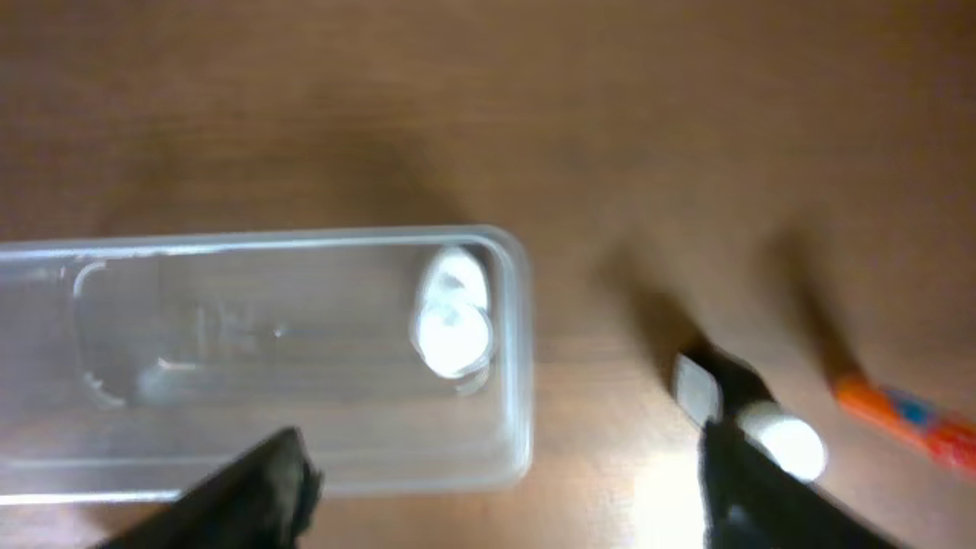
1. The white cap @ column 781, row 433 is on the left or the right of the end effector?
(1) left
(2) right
(2)
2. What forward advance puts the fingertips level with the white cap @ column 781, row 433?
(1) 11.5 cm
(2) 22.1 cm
(1)
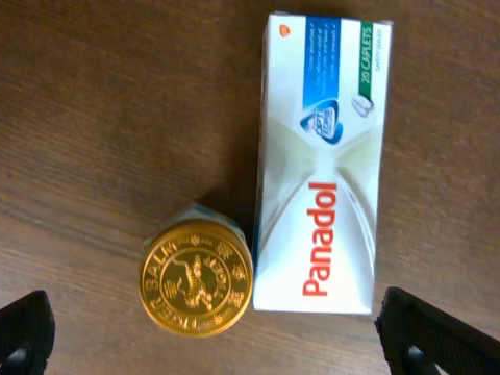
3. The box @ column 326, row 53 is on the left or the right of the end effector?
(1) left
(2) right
(2)
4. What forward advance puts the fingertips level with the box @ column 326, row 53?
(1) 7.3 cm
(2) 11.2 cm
(1)
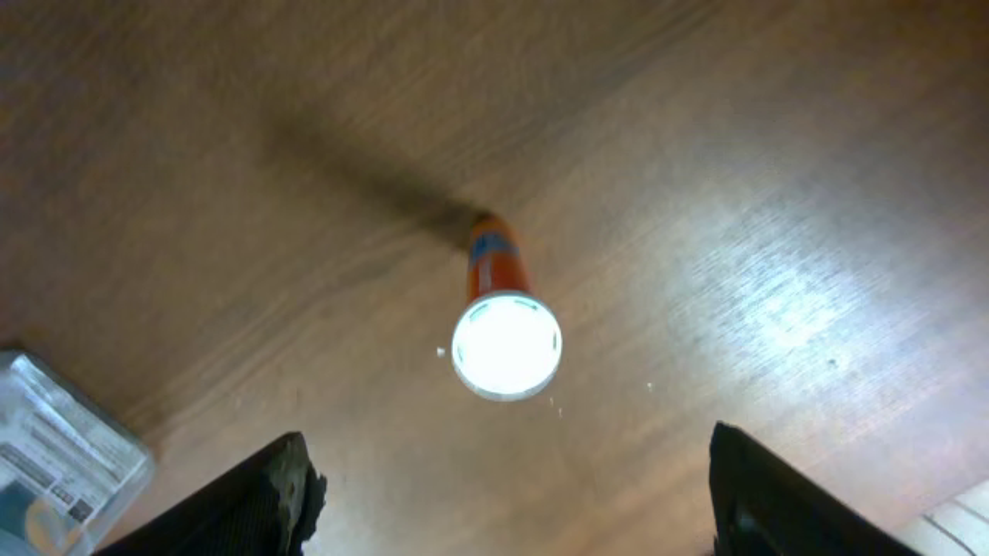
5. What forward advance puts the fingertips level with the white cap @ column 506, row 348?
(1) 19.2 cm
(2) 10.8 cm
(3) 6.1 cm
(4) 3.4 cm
(3)
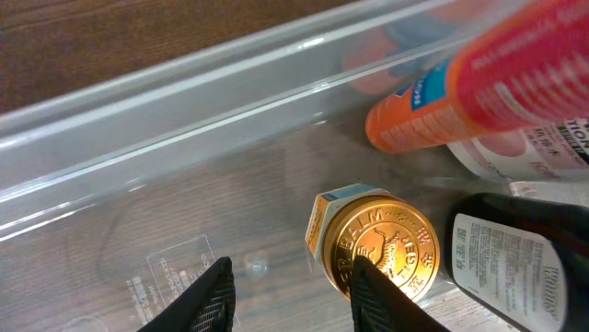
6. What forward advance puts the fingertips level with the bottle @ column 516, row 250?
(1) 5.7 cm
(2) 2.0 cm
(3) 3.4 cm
(2)
